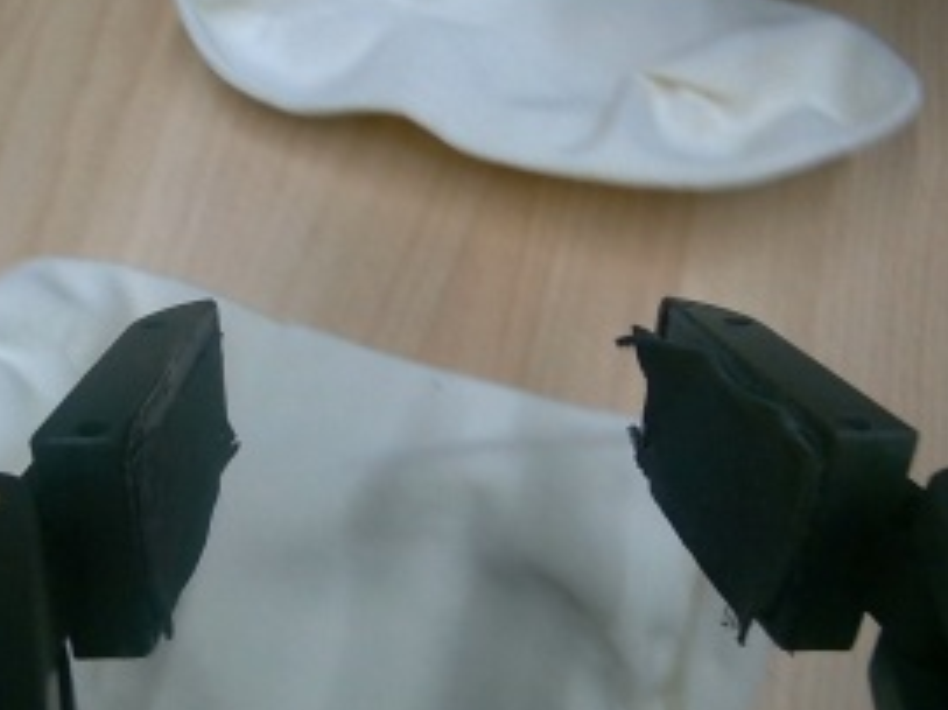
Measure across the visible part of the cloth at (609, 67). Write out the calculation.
Physical span ≈ 17.8 cm
Edge pixels: (178, 10), (913, 108)
Span in pixels = √((913 − 178)² + (108 − 10)²) = 742 px
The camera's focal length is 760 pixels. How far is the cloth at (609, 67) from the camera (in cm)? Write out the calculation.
Depth = focal length × physical span ÷ span in pixels = 760 × 17.8 ÷ 742 = 18.2 cm
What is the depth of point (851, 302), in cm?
15.4
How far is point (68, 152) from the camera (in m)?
0.18
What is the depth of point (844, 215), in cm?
16.2
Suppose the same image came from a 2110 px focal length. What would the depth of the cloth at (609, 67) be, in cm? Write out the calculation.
Depth = focal length × physical span ÷ span in pixels = 2110 × 17.8 ÷ 742 = 50.6 cm
